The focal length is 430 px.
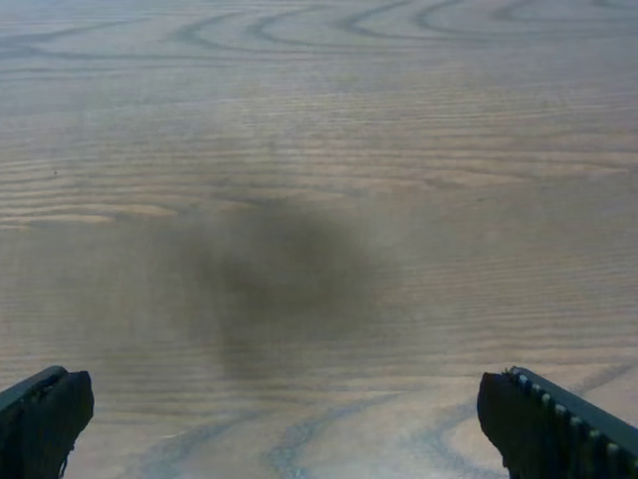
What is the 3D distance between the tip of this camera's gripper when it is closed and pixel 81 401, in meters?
0.043

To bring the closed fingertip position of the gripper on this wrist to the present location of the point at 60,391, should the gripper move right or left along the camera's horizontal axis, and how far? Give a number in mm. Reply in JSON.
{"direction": "left", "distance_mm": 41}

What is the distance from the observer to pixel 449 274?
387 mm

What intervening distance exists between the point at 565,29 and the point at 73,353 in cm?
64.4

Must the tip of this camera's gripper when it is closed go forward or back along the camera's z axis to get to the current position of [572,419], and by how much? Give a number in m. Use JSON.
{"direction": "back", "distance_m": 0.021}

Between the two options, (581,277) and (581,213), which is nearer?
(581,277)

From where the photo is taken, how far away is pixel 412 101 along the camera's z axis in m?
0.478

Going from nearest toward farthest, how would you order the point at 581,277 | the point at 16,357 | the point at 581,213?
the point at 16,357
the point at 581,277
the point at 581,213

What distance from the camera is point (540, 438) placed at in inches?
3.10

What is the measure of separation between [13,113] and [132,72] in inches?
5.27

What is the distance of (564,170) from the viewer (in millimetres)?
446

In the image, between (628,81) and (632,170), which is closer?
(632,170)

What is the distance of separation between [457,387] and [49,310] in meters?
0.340

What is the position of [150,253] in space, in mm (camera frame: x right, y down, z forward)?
(-151, 12, 378)

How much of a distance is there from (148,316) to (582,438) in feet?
1.111

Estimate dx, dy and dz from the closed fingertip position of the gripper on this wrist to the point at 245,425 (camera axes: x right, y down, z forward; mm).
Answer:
(-48, 105, 226)

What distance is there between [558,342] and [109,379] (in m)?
0.363

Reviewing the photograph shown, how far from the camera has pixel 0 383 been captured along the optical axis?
12.59 inches

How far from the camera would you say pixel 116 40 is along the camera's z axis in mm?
499

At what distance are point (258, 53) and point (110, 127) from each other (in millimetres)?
188

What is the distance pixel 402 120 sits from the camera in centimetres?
46.5

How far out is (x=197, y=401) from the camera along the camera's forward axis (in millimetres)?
326

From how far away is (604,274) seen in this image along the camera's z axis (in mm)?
396

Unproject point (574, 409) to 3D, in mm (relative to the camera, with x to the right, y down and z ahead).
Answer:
(43, 29, 76)

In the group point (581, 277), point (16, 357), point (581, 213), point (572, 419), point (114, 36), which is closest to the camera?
point (572, 419)

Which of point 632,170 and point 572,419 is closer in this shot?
point 572,419

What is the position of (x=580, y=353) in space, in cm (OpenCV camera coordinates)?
(21.0, 9.2, 36.2)
